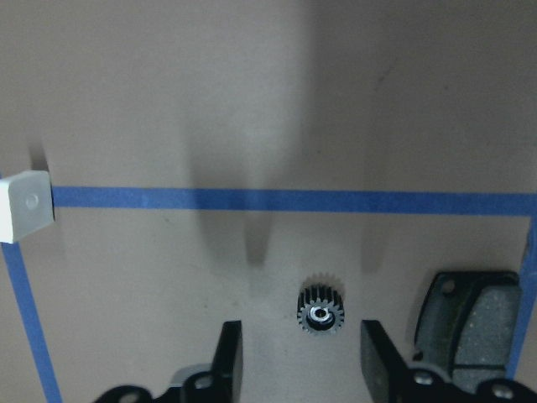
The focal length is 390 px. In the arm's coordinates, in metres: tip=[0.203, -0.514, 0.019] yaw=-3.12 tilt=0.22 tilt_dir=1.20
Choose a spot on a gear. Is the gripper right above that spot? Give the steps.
Gear: at (320, 312)
Going straight down, the gripper lands at: (301, 313)
Error right in the image ≈ 0.008 m
Error up in the image ≈ -0.001 m
Image right, in the arm's axes = (cos(yaw), sin(yaw)) = (cos(-3.12), sin(-3.12)) = (-1.000, -0.022)
Image up, in the arm's axes = (-sin(yaw), cos(yaw)) = (0.022, -1.000)
Move = error right · image right + error up · image up = 0.008 · (-1.000, -0.022) + (-0.001) · (0.022, -1.000) = (-0.008, 0.001) m
Target = tip + move = (0.203, -0.514) + (-0.008, 0.001) = (0.195, -0.513) m
Length of the move = √((-0.008)² + 0.001²) = 0.008 m
Lined up (within 0.02 m)? 0.008 < 0.02, so yes
